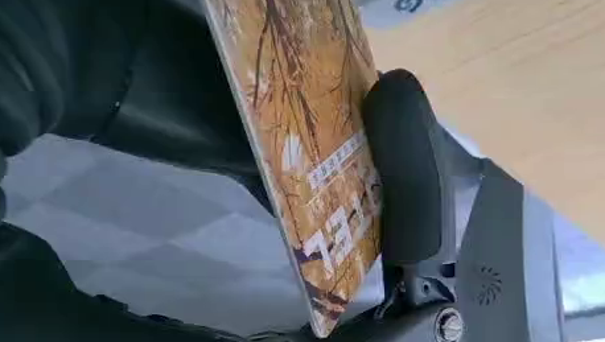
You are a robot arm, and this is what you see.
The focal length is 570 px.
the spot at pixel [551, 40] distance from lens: 23 centimeters.
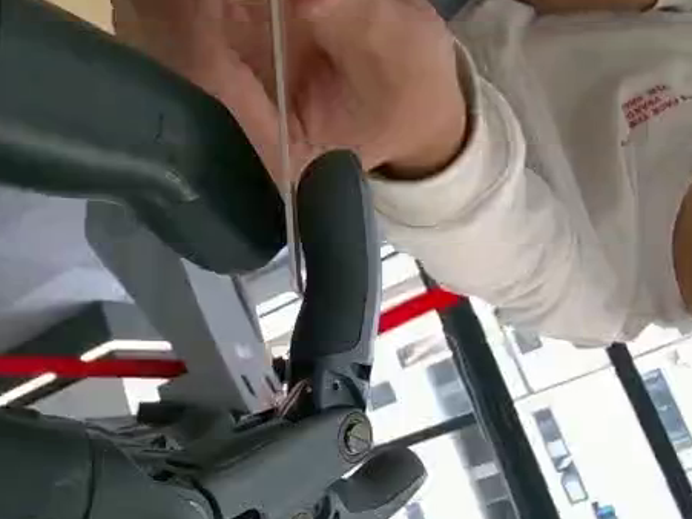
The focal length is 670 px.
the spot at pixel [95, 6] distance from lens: 48 centimeters.
